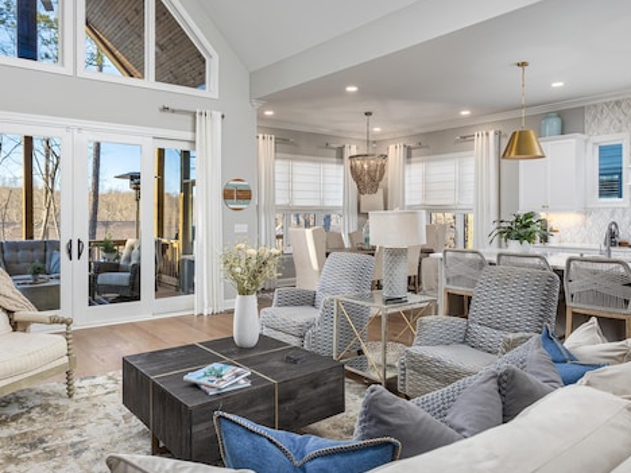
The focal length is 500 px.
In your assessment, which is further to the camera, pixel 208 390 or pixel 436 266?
pixel 436 266

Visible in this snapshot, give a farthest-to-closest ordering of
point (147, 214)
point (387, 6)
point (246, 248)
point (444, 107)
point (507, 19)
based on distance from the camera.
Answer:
point (444, 107) → point (147, 214) → point (387, 6) → point (507, 19) → point (246, 248)

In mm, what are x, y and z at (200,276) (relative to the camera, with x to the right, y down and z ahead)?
(-1428, 497, 6157)

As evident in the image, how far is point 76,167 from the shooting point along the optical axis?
5.28 metres

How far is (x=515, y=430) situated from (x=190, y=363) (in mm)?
2248

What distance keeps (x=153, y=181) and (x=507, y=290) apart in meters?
4.28

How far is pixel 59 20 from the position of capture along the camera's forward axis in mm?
5185

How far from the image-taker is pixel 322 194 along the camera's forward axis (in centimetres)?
902

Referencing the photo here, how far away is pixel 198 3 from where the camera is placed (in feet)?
19.9

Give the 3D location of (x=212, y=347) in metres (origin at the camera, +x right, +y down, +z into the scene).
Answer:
(-0.65, 0.69, 3.14)

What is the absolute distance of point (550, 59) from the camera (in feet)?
16.1

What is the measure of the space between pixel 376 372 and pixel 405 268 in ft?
2.65

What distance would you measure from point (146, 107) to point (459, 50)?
138 inches

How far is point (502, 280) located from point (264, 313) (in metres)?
1.97

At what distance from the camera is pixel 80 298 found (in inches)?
211

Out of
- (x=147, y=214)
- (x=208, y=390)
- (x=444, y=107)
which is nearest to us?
(x=208, y=390)

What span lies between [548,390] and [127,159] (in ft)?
17.5

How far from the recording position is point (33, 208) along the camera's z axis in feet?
16.6

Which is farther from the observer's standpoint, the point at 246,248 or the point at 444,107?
the point at 444,107

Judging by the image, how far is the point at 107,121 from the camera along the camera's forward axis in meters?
5.43

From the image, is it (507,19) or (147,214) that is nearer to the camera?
(507,19)

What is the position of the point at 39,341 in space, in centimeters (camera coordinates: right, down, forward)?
(-181, 69, 327)

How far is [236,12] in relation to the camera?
5.78 m
